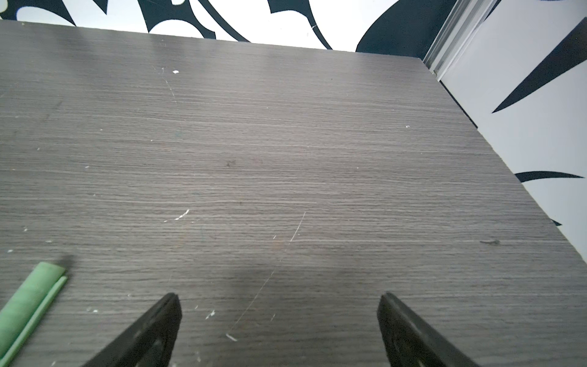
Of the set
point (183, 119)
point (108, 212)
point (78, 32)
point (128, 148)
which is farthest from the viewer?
point (78, 32)

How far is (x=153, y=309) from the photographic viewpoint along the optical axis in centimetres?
8.2

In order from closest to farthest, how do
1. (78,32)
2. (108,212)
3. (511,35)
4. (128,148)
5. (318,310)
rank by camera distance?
(318,310) → (108,212) → (128,148) → (511,35) → (78,32)

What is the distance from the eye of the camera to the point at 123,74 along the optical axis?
0.271 metres

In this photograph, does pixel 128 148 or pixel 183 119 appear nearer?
pixel 128 148

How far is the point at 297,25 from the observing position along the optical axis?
1.201 ft

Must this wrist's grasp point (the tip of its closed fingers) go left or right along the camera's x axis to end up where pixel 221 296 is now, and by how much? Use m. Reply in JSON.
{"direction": "left", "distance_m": 0.037}

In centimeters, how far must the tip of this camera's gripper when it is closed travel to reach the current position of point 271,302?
4.6

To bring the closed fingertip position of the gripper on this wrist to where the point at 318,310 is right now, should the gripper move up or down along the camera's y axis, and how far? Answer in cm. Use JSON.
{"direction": "down", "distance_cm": 2.6}

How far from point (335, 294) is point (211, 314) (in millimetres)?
82

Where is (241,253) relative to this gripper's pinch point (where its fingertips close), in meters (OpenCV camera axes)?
(-0.027, -0.004, 0.057)

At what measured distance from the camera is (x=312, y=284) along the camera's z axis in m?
0.144

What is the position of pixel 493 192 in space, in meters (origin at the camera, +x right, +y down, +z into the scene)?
(0.218, 0.006, 0.209)

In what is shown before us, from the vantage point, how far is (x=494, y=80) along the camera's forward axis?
0.312 metres

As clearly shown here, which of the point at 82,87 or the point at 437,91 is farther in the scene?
the point at 437,91

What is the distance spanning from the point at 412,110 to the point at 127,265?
1.154 ft

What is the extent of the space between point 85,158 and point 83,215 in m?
0.061

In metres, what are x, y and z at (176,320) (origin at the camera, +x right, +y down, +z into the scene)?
(-0.046, 0.057, 0.092)

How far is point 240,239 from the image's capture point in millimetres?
157

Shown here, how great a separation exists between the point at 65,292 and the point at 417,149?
1.080 ft

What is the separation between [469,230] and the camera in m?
0.180

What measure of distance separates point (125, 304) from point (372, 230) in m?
0.182

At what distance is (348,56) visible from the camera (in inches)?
14.09

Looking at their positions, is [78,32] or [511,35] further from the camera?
[78,32]

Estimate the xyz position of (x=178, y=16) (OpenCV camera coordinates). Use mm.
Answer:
(-177, -277, 358)

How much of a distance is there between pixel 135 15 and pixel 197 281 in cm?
44.8

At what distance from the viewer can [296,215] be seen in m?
0.173
